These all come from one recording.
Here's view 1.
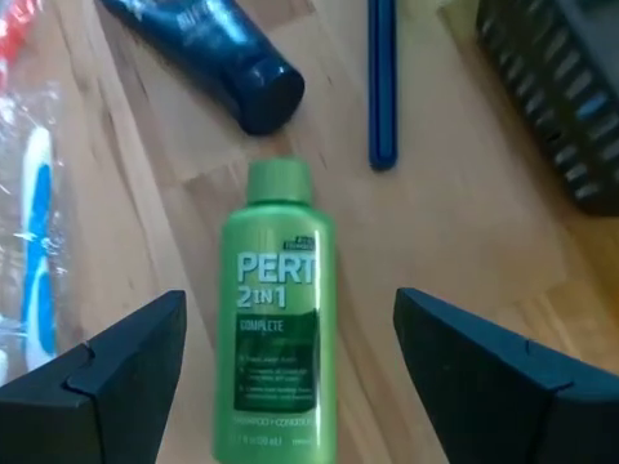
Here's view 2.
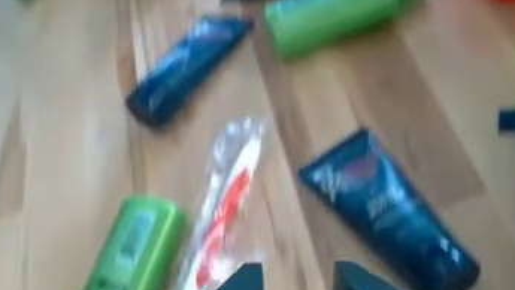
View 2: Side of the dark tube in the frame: right.
